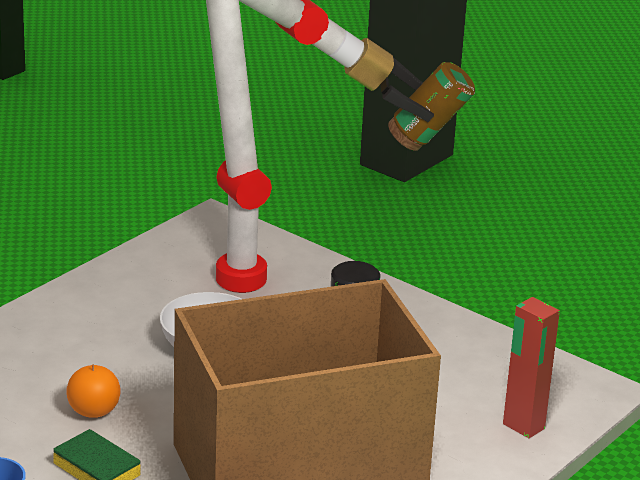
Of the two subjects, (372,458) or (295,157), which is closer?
(372,458)

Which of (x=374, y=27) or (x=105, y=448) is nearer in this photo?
(x=105, y=448)

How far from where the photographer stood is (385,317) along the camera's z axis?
2.55 meters

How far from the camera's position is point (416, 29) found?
5.05 m

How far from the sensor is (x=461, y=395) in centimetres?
270.3

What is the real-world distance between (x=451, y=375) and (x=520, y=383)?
0.18 metres

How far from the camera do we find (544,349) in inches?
100.41

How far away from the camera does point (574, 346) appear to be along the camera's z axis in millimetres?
4560

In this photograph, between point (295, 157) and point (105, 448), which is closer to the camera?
point (105, 448)

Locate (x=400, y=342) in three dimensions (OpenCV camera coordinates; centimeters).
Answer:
(10.9, 13.8, 250.3)

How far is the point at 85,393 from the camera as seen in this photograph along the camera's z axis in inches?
101.28

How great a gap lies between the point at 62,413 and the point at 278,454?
1.295ft

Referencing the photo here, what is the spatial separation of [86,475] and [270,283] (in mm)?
595

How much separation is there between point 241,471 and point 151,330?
0.50m

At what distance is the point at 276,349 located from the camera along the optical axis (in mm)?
2537

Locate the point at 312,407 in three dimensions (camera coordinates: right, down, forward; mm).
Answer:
(-10, 213, 2359)

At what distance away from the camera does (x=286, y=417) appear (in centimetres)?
235.2
